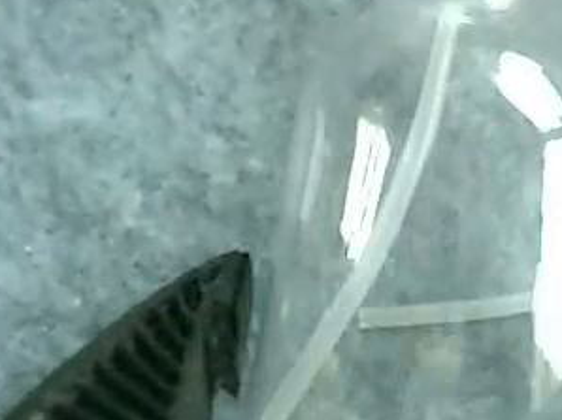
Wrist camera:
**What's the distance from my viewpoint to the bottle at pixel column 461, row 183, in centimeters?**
12.0

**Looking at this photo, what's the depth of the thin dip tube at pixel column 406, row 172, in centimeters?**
11.8

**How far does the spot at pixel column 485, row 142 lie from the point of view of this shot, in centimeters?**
11.9

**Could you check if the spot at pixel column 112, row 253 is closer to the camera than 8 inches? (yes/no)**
yes

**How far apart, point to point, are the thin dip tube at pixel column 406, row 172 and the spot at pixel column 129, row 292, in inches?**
1.7

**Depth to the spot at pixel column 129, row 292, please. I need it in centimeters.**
12.1

